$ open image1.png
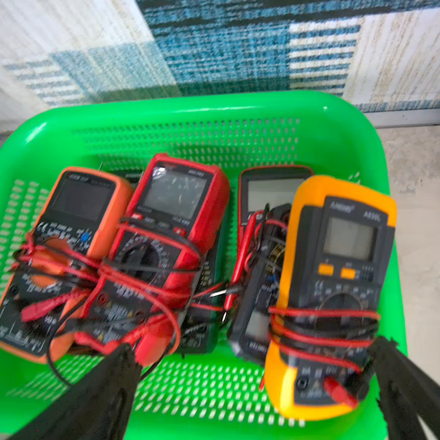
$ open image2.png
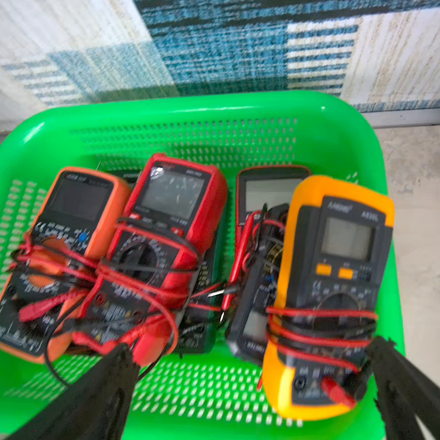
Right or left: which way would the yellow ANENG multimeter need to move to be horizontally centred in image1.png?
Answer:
Left.
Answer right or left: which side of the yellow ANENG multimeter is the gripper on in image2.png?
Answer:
Left.
